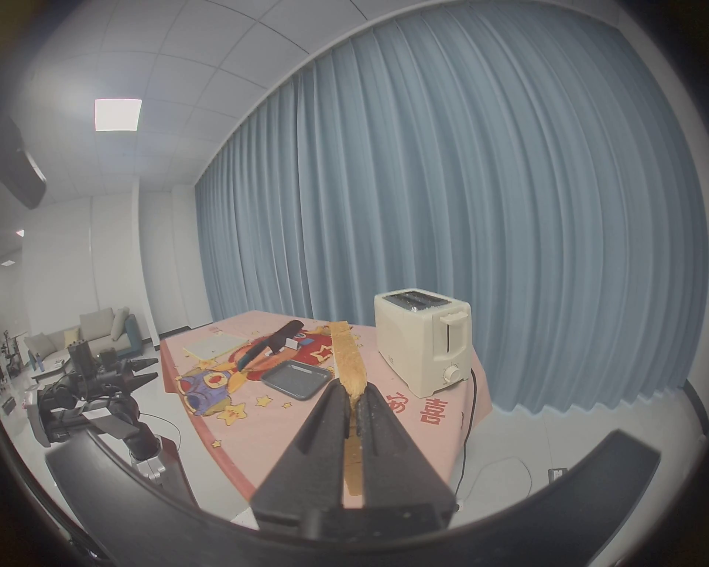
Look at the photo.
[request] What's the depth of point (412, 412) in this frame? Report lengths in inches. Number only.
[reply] 11.1
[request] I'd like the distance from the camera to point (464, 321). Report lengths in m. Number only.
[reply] 0.309
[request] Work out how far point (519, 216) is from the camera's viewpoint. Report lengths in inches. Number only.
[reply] 28.4
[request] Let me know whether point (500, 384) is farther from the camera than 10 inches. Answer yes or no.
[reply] yes
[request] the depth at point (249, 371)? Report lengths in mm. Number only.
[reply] 454
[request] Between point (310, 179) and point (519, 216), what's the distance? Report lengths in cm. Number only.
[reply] 137.2
